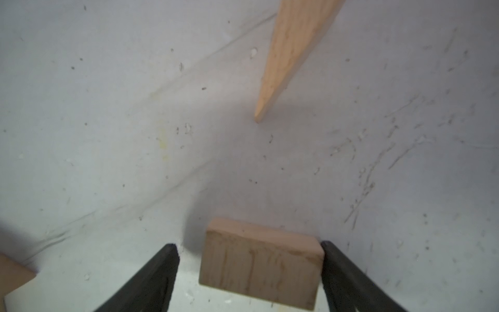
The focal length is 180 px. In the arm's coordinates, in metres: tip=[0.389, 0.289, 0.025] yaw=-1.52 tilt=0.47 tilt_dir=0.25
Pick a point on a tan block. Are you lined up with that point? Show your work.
Tan block: at (259, 267)
Where the gripper would land: (247, 253)
Error right in the image: about 0.006 m
Error up in the image: about -0.004 m
Image right, in the arm's axes = (cos(yaw), sin(yaw)) = (cos(-1.52), sin(-1.52)) = (0.051, -0.999)
Image up, in the arm's axes = (-sin(yaw), cos(yaw)) = (0.999, 0.051)
Move = error right * image right + error up * image up = 0.006 * (0.051, -0.999) + (-0.004) * (0.999, 0.051) = (-0.004, -0.006) m
New position = tip + move = (0.389, 0.289) + (-0.004, -0.006) = (0.385, 0.283) m
Distance to move = sqrt((-0.004)^2 + (-0.006)^2) = 0.007 m
Lined up (within 0.02 m)? 0.007 < 0.02, so yes
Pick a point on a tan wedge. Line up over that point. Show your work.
Tan wedge: at (291, 49)
Where the gripper would land: (247, 253)
Error right in the image: about 0.021 m
Error up in the image: about 0.100 m
Image right, in the arm's axes = (cos(yaw), sin(yaw)) = (cos(-1.52), sin(-1.52)) = (0.051, -0.999)
Image up, in the arm's axes = (-sin(yaw), cos(yaw)) = (0.999, 0.051)
Move = error right * image right + error up * image up = 0.021 * (0.051, -0.999) + 0.100 * (0.999, 0.051) = (0.101, -0.016) m
New position = tip + move = (0.389, 0.289) + (0.101, -0.016) = (0.490, 0.273) m
Distance to move = sqrt(0.101^2 + (-0.016)^2) = 0.102 m
Lined up before the move (within 0.02 m)? 0.102 >= 0.02, so no
